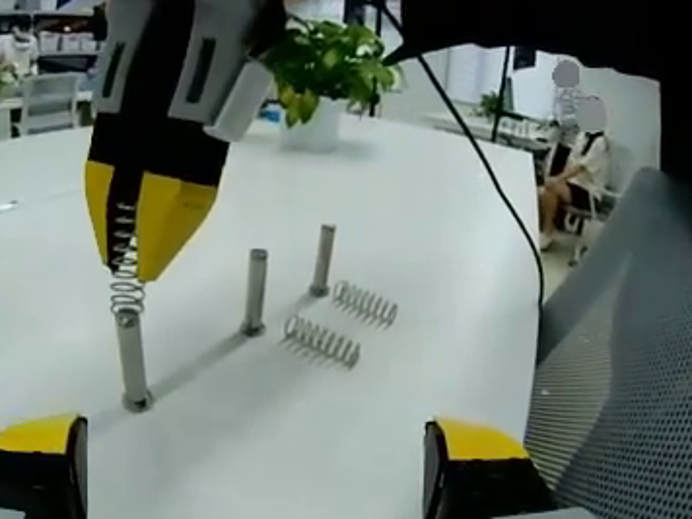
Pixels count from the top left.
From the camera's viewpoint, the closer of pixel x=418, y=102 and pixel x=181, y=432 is pixel x=181, y=432.
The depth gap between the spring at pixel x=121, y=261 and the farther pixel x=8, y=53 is two hundred thirty-five centimetres.
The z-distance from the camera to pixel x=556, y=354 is thirty centimetres.
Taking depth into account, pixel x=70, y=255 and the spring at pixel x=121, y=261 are twenty-two centimetres apart.
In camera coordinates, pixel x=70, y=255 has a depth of thirty-two centimetres.
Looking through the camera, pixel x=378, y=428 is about twenty-one centimetres away.
